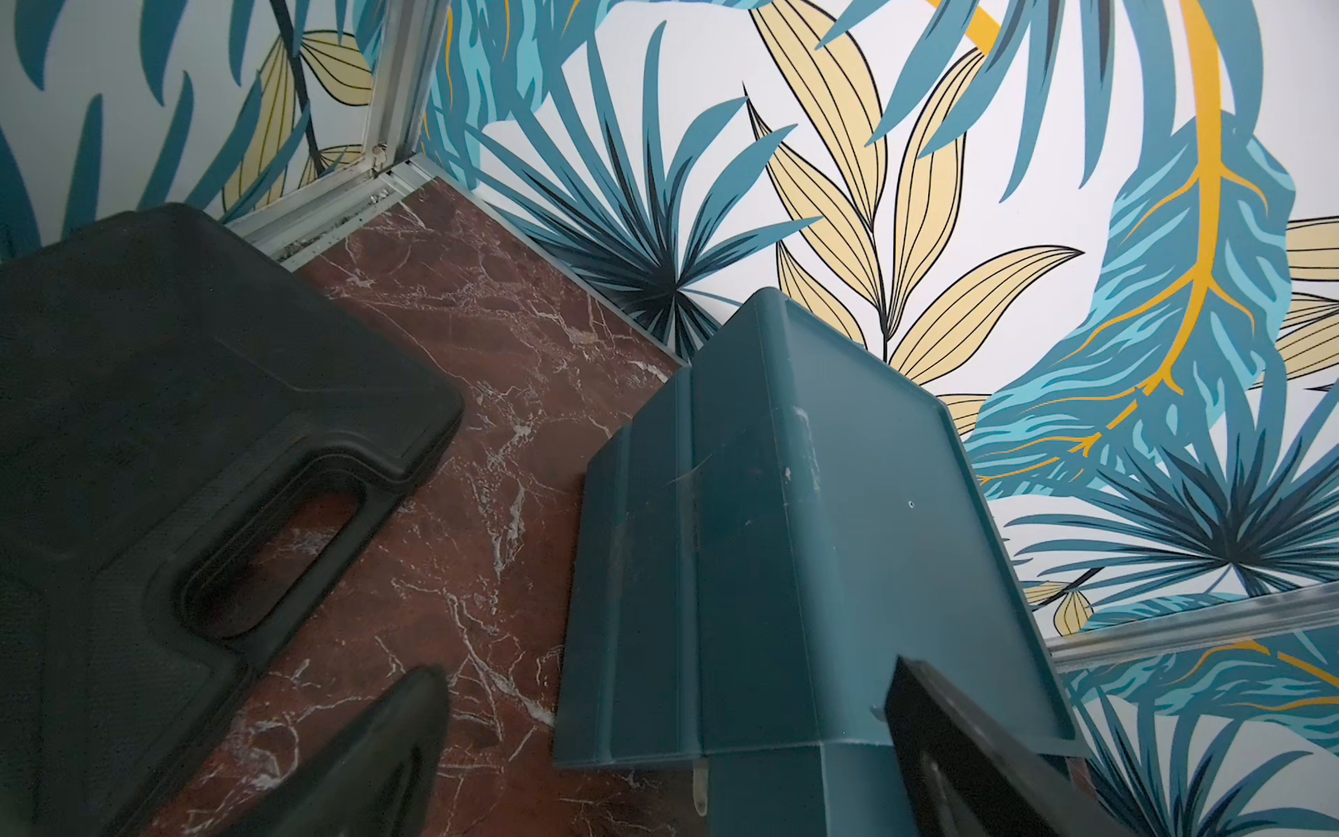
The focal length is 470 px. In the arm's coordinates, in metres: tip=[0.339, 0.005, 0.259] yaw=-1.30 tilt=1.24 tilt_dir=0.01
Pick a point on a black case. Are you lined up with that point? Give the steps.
Black case: pixel (202, 396)
Going straight down, the gripper lands at: (386, 768)
Error right in the image ≈ -0.139 m
Error up in the image ≈ 0.126 m
Image right, in the arm's axes = (cos(yaw), sin(yaw)) = (cos(-1.30), sin(-1.30)) = (0.267, -0.964)
Image up, in the arm's axes = (-sin(yaw), cos(yaw)) = (0.964, 0.267)
Move = error right · image right + error up · image up = -0.139 · (0.267, -0.964) + 0.126 · (0.964, 0.267) = (0.084, 0.168) m
New position = tip + move = (0.339, 0.005) + (0.084, 0.168) = (0.423, 0.173) m
Length of the move = √(0.084² + 0.168²) = 0.188 m
Lined up (within 0.02 m)? 0.188 ≥ 0.02, so no
